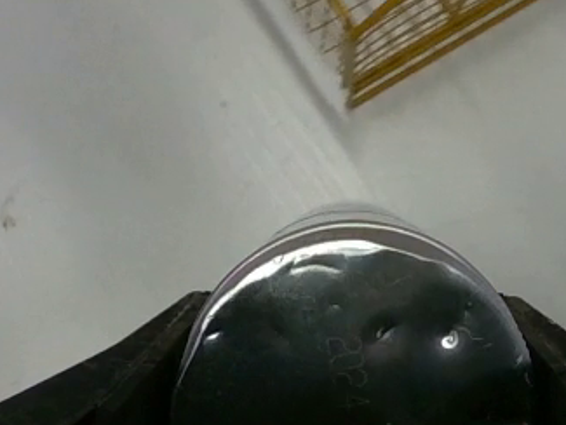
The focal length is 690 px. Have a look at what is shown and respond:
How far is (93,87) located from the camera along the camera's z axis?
402 mm

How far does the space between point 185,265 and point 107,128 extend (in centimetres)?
9.0

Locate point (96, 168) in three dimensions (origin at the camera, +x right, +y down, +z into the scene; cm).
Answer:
(-10.3, -2.5, 39.4)

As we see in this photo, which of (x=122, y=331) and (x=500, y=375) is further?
(x=122, y=331)

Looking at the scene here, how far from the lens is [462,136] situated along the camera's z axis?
1.270 feet

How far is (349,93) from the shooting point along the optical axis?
1.252 feet

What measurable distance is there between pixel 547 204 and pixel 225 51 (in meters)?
0.205

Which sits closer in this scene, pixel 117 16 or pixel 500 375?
pixel 500 375

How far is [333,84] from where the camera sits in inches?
15.57

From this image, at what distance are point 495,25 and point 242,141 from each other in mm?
165

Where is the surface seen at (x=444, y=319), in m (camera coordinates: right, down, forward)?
(0.024, 0.016, 0.098)

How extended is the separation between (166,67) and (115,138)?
0.164 feet

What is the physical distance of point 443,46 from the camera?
394mm

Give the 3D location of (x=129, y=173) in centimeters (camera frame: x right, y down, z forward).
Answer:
(-8.4, -2.2, 39.2)

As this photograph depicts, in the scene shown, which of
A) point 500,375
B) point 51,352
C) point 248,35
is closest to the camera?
point 500,375

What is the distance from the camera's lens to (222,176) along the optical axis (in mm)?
390

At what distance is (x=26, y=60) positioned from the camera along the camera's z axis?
406 millimetres

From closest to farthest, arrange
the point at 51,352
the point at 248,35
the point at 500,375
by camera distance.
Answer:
the point at 500,375 → the point at 51,352 → the point at 248,35

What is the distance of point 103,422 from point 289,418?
0.026 m

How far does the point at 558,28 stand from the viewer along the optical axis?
0.396 m

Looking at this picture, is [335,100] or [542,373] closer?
[542,373]

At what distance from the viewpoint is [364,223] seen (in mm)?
105

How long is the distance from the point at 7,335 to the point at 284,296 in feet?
1.050
